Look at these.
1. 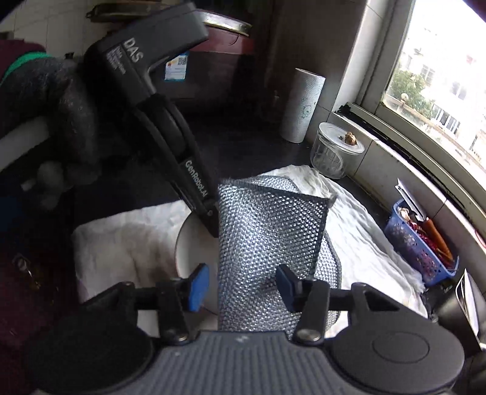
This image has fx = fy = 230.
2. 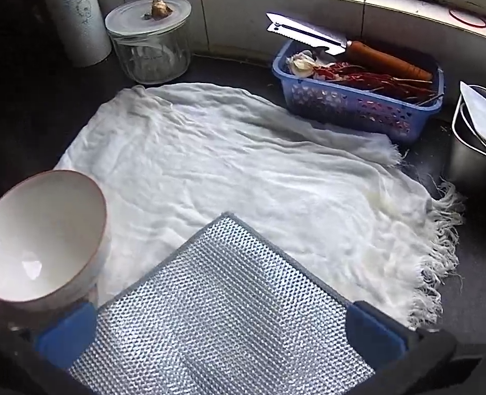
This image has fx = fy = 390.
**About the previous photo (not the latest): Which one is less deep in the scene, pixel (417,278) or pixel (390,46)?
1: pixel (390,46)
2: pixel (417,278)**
2

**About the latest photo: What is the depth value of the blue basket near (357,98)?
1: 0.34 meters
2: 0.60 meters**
1

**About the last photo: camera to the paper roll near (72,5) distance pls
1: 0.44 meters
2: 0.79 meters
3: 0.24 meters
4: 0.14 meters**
1

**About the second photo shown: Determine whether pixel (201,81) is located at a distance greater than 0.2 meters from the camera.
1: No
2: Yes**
2

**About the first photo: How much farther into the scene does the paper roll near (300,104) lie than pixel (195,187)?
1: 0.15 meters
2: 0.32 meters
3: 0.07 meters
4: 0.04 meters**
2

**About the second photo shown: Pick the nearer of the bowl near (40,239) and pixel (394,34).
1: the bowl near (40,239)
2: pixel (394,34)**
1

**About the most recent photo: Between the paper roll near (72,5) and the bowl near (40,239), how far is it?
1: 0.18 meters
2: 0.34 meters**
2

